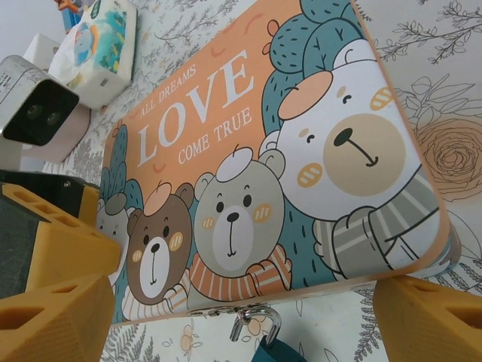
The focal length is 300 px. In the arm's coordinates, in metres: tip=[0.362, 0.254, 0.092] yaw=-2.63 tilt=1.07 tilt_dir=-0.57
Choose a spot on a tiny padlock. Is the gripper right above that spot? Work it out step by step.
Tiny padlock: pixel (272, 350)
Where the gripper would land: (249, 289)
Gap right in the image ~ -0.029 m (measured in the arm's xy plane; from this camera angle, the point appears right of the landing spot)
Gap up in the image ~ -0.023 m
Image right, in the arm's axes = (cos(yaw), sin(yaw)) = (cos(-2.63), sin(-2.63)) = (-0.872, -0.490)
Image up, in the arm's axes = (-sin(yaw), cos(yaw)) = (0.490, -0.872)
Move = gap right * image right + gap up * image up = -0.029 * (-0.872, -0.490) + (-0.023) * (0.490, -0.872) = (0.014, 0.034) m
New position = tip + move = (0.362, 0.254) + (0.014, 0.034) = (0.376, 0.288) m
Distance to move = sqrt(0.014**2 + 0.034**2) = 0.037 m
Lined up (within 0.02 m)? 0.037 >= 0.02, so no
